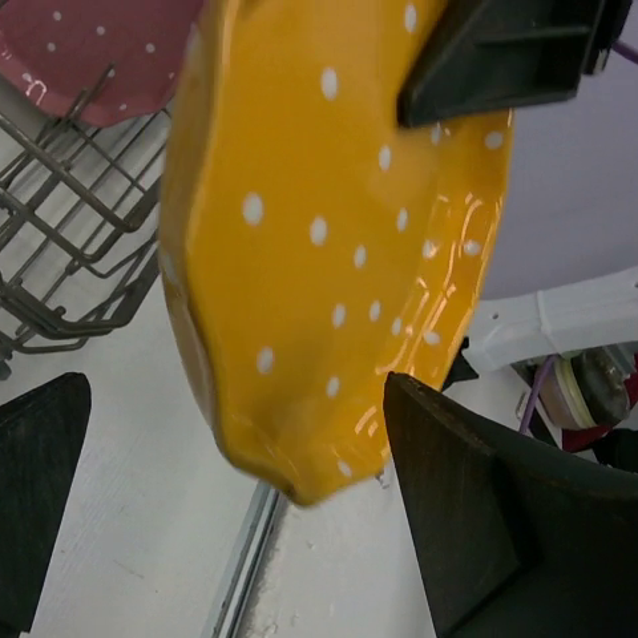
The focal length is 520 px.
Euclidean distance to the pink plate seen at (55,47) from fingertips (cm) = 39.8
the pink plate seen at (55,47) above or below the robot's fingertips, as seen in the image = above
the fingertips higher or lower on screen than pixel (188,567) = higher
